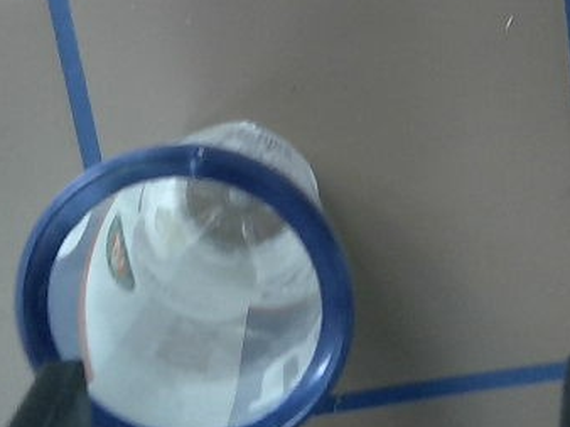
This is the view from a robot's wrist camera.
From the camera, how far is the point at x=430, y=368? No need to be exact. 40 centimeters.
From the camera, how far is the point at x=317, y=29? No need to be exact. 37 centimeters.
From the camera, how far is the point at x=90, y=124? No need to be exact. 38 centimeters.
